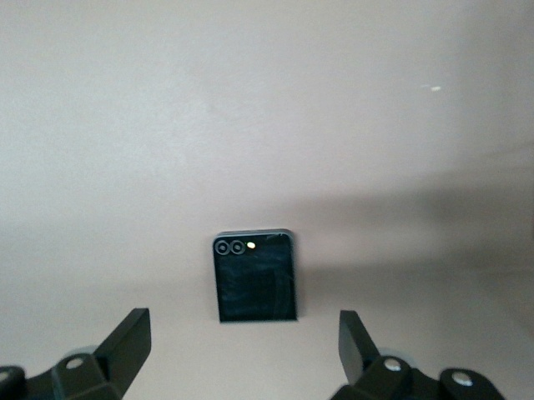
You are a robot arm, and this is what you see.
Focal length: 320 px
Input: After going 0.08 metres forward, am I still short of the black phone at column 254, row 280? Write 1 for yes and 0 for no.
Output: 1
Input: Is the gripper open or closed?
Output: Open
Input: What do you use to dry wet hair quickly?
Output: A hair dryer
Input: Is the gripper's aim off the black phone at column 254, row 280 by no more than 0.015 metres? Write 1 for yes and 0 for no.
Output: 0
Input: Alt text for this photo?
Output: A dark smartphone lies on a plain pale surface between two black gripper fingers.
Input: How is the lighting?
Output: The light is soft, with blurry shadows on the right side of the pale surface.
